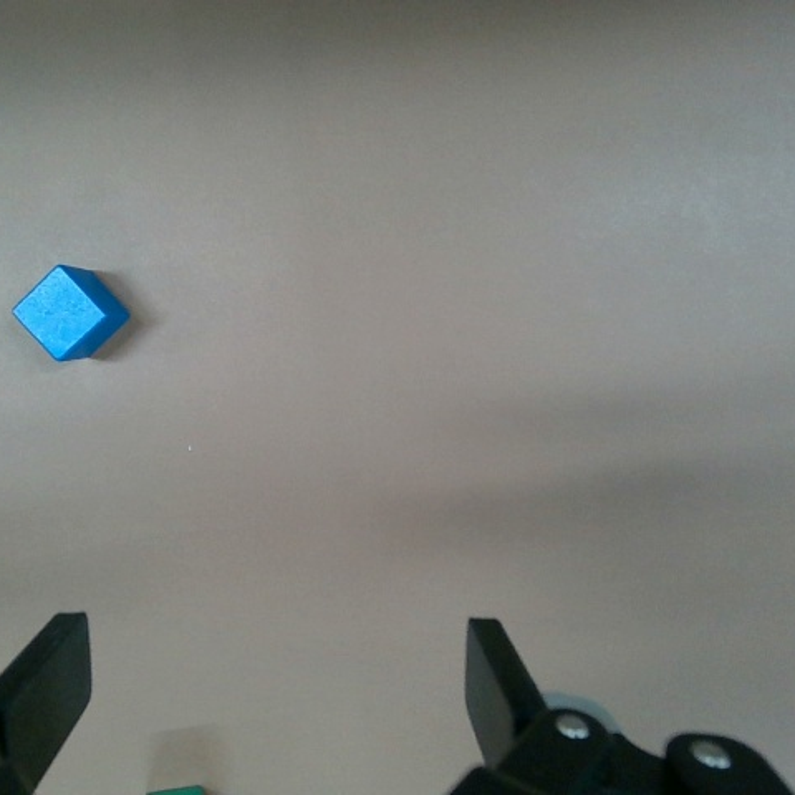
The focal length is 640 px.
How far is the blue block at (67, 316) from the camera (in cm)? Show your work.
Physical span ≈ 6.6 cm
Edges: (38, 344), (104, 282)
Span in the image = √((104 − 38)² + (344 − 282)²) = 91 px
Depth = focal length × physical span ÷ span in the image = 640 × 6.6 ÷ 91 = 46.4 cm
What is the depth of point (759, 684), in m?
0.511
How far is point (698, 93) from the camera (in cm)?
45.6
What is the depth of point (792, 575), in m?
0.499
